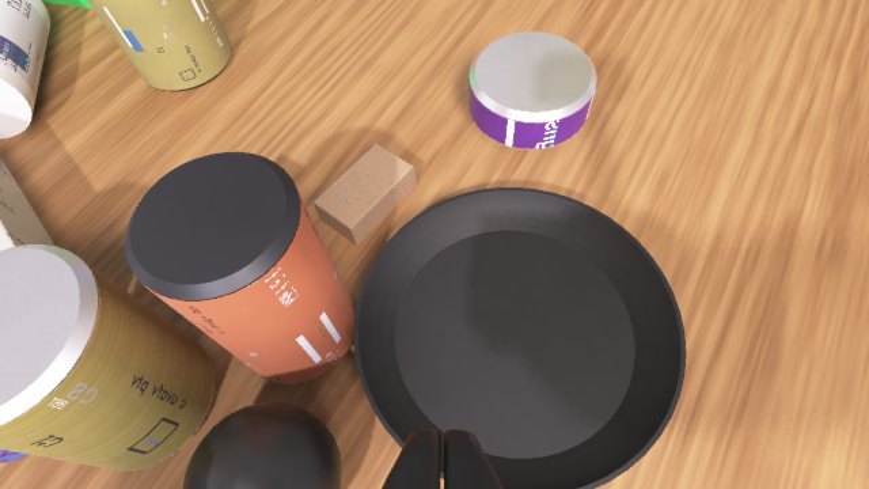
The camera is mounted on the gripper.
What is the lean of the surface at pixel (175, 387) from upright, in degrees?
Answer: 0
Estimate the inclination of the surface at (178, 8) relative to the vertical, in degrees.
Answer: 0
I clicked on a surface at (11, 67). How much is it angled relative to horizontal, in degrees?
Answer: 75
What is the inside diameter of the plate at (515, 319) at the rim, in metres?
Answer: 0.166
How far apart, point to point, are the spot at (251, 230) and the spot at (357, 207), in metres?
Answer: 0.127
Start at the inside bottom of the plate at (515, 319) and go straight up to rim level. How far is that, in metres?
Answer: 0.018
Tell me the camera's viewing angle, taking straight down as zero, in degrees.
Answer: 30
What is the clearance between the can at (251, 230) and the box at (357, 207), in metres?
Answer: 0.028
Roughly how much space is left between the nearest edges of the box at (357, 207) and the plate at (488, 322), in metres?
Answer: 0.024
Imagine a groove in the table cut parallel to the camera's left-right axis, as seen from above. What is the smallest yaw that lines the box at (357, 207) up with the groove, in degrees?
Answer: 51
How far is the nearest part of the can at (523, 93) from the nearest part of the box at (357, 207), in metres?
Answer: 0.061
